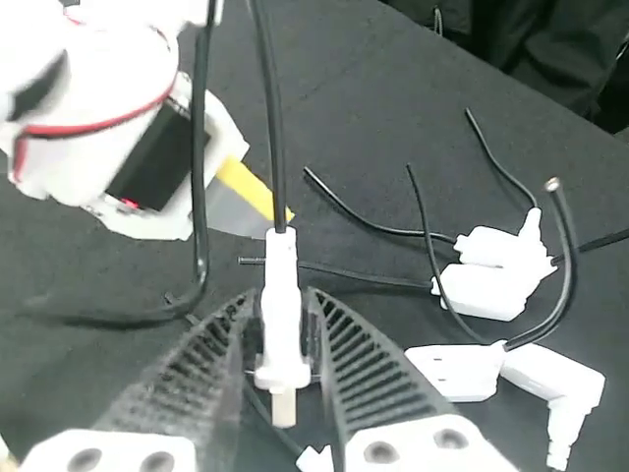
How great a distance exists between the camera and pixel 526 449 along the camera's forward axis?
257 millimetres

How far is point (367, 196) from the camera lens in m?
0.34

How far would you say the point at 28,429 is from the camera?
24.0cm

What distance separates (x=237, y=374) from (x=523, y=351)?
8.64 inches

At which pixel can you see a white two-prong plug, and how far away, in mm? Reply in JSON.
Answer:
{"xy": [280, 329], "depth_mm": 126}

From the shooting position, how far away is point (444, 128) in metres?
0.38

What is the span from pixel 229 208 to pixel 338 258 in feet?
0.49

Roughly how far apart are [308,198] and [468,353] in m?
0.15

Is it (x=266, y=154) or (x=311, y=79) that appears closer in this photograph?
(x=266, y=154)

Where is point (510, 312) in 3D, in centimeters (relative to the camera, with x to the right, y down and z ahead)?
(12.9, 5.3, 28.7)

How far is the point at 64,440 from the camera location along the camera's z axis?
0.07 meters

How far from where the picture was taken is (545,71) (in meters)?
0.56

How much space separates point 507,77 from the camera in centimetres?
41.7

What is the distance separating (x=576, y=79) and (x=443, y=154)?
305mm

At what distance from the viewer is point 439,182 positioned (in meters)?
0.35

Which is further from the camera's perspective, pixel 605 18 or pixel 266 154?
pixel 605 18

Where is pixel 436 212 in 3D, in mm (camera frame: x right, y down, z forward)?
(95, -12, 332)

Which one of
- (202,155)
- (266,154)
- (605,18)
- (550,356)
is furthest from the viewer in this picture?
(605,18)
